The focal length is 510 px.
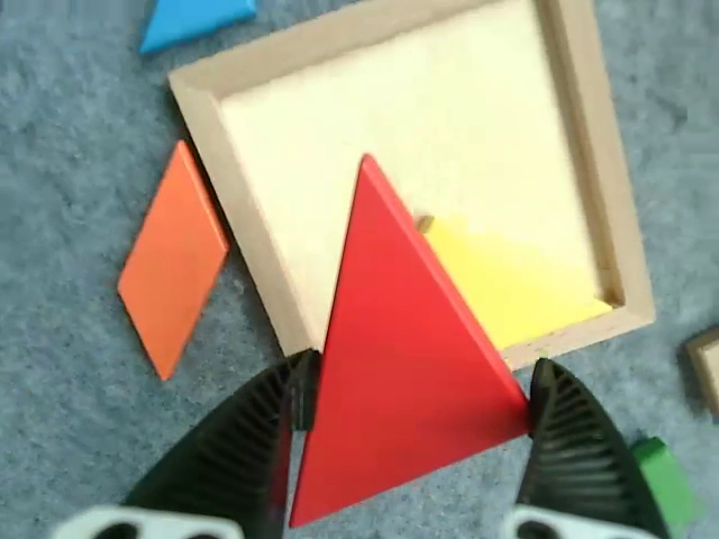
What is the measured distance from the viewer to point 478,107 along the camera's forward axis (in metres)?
0.155

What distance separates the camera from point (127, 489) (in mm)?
178

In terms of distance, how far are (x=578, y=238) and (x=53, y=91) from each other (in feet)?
0.546

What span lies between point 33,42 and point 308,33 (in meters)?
0.079

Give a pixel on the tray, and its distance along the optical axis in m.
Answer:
[595, 168], 0.156 m

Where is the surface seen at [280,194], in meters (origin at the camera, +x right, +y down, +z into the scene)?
(-0.028, -0.023, 0.156)

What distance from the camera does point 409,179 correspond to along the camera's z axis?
0.519ft

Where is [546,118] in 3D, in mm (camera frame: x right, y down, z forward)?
(54, -47, 157)

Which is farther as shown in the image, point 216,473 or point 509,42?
point 509,42

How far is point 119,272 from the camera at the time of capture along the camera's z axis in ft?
0.526

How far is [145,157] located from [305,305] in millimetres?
66

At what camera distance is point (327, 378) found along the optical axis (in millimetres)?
109

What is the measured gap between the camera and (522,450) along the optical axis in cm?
18.6

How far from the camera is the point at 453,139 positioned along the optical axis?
15.6 centimetres

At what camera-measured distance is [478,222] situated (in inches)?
6.42

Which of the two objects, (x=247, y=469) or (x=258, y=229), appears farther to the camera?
(x=258, y=229)

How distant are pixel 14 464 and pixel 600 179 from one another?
215 mm

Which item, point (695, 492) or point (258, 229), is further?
point (695, 492)
